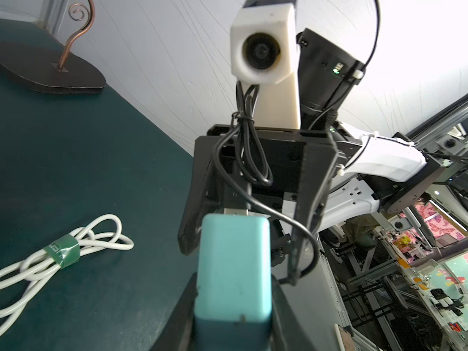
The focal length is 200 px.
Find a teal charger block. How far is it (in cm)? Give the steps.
Location: (233, 302)
Opposite edges: (196, 284), (271, 285)
Size in pixels = sqrt((271 - 196)^2 + (285 - 284)^2) = 75 px
Real size ≈ 2.7 cm
Distance from the camera = focal length * real size / size in pixels = 200 * 2.7 / 75 = 7.2 cm
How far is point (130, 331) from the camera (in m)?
0.271
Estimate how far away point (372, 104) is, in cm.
60.9
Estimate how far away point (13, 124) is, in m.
0.327
